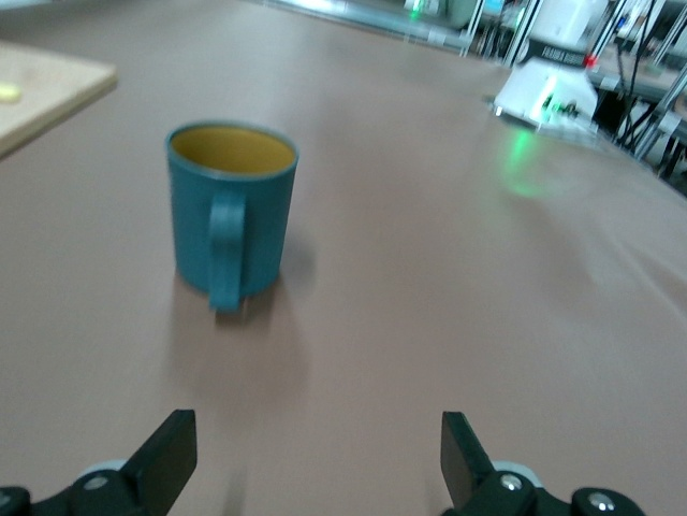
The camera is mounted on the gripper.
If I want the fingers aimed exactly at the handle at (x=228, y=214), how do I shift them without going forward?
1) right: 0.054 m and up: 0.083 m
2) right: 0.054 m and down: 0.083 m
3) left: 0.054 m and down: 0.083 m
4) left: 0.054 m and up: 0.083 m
4)

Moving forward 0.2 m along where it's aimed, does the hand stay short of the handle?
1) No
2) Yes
1)

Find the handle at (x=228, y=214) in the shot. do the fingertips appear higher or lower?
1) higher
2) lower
2)

